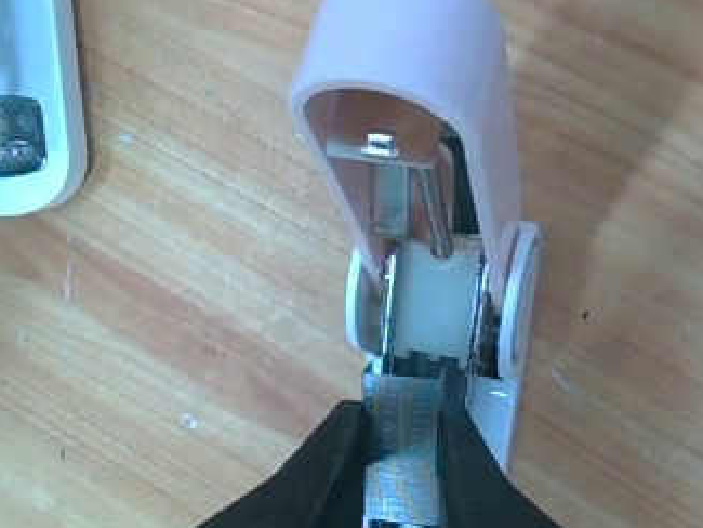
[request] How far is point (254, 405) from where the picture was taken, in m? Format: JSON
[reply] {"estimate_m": 0.183}
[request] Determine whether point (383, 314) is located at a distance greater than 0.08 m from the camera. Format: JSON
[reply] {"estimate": true}
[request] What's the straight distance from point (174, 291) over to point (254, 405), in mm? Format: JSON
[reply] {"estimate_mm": 27}
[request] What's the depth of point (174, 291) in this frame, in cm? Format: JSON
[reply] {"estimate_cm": 18.5}
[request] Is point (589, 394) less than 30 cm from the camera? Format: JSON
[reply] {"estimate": true}
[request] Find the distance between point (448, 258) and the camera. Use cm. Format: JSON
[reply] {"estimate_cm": 14.3}
